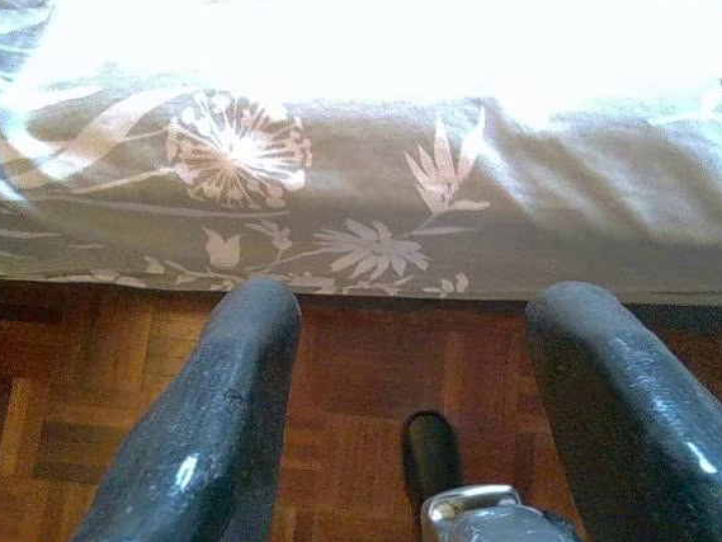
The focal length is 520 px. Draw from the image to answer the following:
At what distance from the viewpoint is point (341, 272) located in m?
0.417

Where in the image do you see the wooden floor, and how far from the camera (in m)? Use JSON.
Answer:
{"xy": [347, 395], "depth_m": 0.693}

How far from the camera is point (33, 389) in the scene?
2.389 ft

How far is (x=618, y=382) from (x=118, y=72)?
326 millimetres

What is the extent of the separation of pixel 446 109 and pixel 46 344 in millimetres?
697

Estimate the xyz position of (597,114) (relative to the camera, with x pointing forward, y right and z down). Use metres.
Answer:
(0.289, 0.136, -0.090)

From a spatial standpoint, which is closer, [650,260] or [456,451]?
[650,260]

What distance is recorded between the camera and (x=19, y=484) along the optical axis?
0.711 m

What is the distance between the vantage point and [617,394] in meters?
0.067

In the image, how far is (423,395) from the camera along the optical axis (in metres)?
0.683

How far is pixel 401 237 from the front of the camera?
354 mm

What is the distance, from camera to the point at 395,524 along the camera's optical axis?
2.163 ft

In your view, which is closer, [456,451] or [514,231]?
[514,231]

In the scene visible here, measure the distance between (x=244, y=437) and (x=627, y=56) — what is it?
1.046 feet

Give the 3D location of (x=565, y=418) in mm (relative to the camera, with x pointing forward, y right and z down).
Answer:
(89, 36, 26)

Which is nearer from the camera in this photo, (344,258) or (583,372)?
(583,372)

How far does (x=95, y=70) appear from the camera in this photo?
0.307 metres

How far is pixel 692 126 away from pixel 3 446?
884 millimetres
